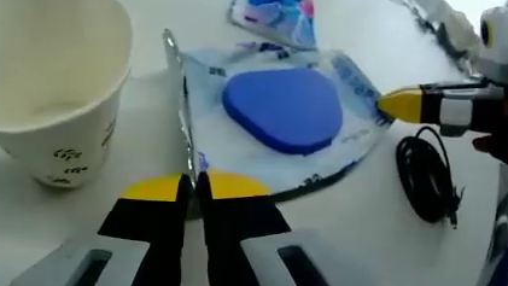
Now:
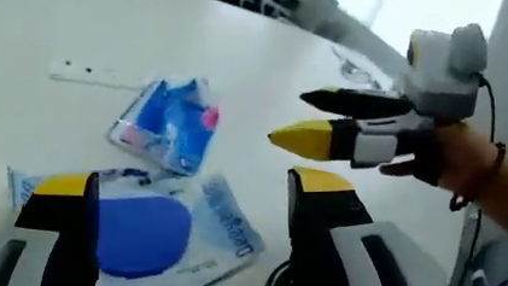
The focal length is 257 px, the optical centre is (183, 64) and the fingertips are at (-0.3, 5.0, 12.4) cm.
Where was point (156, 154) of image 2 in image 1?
[283, 31]
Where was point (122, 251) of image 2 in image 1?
[290, 126]
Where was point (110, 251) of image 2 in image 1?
[280, 127]
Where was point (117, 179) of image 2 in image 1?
[256, 54]
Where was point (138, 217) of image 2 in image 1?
[291, 91]
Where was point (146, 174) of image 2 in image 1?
[281, 48]
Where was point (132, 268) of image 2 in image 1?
[307, 141]
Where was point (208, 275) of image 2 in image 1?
[367, 141]
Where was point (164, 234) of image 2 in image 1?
[321, 104]
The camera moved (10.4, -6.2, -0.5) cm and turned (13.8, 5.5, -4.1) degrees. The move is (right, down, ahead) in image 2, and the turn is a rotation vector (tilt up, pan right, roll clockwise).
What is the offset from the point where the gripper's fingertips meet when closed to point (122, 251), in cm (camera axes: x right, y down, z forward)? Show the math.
In image 1: (290, 126)
Lens distortion: too large to triangulate
Estimated depth ≈ 15.7 cm
Right of the camera ≈ -4.8 cm
Down from the camera ≈ 14.6 cm
From the fingertips = (right, down, depth) − fingertips = (-4.8, 14.6, 15.7) − (-0.3, 5.0, 12.4) = (-4.5, 9.6, 3.3) cm
Between the fingers? no
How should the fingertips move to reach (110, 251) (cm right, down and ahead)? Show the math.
In image 1: (280, 127)
Lens distortion: too large to triangulate
Estimated depth ≈ 15.3 cm
Right of the camera ≈ -5.7 cm
Down from the camera ≈ 14.4 cm
From the fingertips = (right, down, depth) − fingertips = (-5.7, 14.4, 15.3) − (-0.3, 5.0, 12.4) = (-5.4, 9.4, 2.9) cm
Between the fingers? no
